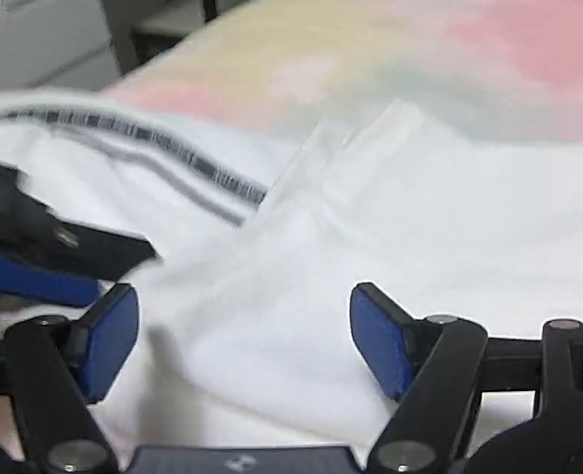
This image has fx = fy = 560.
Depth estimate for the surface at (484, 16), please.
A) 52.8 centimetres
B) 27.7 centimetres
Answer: A)
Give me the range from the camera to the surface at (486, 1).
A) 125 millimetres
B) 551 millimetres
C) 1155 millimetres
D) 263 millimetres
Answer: B)
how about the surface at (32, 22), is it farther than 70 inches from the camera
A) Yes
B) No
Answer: B)
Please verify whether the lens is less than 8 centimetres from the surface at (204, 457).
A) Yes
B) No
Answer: A)
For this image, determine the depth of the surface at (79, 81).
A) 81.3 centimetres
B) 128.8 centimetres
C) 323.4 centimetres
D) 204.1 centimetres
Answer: B)
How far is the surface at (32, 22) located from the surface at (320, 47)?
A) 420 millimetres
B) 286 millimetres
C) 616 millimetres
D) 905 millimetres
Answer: D)
